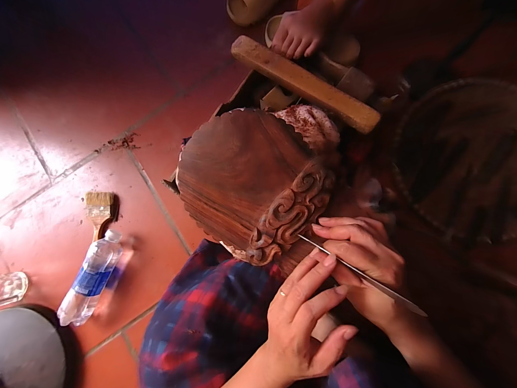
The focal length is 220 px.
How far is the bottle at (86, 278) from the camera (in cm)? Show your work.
Edge pixels: (113, 230), (66, 326)
Physical size ~ 24.2 cm
Size in the image = sqrt((113 - 66)**2 + (326 - 230)**2) = 107 px
Distance = focal length * physical size / size in the image = 220 * 24.2 / 107 = 49.8 cm
